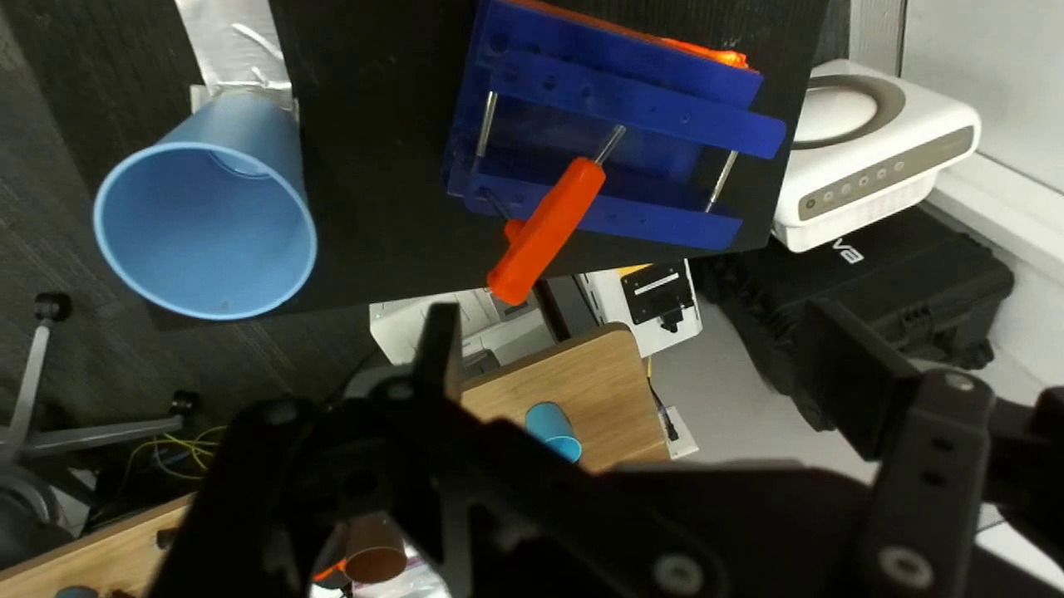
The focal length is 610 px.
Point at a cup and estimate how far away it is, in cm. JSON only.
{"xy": [201, 214], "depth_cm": 33.7}
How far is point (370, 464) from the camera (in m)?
0.11
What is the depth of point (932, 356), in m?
1.29
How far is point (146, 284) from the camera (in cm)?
27.9
